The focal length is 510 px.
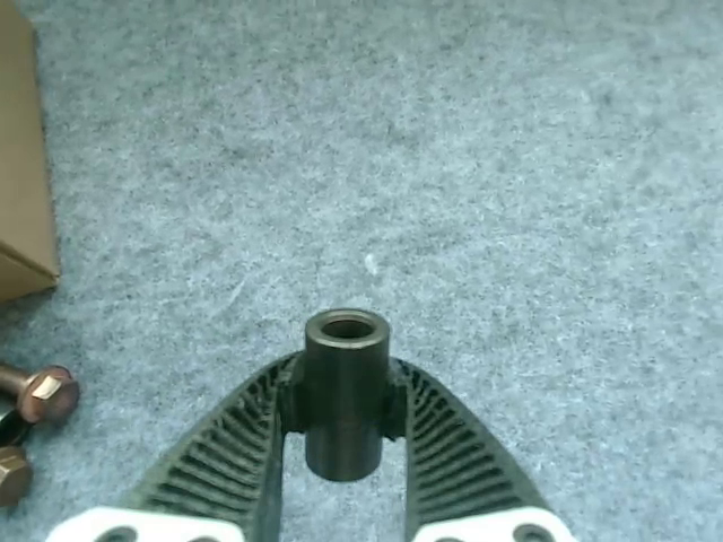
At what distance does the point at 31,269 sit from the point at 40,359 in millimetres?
35

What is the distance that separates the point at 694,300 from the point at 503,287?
71 mm

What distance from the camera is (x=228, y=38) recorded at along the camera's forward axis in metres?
0.249

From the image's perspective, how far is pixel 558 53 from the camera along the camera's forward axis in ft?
0.780

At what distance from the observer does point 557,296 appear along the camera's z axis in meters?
0.197

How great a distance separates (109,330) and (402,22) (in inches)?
7.57

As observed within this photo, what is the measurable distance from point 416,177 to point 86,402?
0.155m

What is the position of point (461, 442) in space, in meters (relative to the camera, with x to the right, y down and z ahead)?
(0.016, 0.032, 0.094)

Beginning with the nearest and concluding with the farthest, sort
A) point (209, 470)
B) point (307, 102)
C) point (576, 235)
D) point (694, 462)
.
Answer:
point (209, 470) → point (694, 462) → point (576, 235) → point (307, 102)

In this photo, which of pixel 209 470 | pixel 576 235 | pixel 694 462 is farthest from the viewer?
pixel 576 235

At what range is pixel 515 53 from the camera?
9.40 inches

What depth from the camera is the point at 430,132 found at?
0.225 meters

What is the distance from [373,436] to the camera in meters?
0.114

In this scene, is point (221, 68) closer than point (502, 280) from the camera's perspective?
No

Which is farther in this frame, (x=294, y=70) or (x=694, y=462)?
(x=294, y=70)

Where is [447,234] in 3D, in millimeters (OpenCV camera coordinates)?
(30, -15, 208)

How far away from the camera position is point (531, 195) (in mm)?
212

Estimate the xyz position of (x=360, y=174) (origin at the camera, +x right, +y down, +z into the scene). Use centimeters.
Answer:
(-0.6, -4.2, 21.9)

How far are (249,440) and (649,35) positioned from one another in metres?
0.254

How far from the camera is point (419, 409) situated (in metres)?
0.105

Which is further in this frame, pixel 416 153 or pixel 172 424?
pixel 416 153

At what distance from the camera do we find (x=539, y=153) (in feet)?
0.720

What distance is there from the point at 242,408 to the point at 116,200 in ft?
0.512
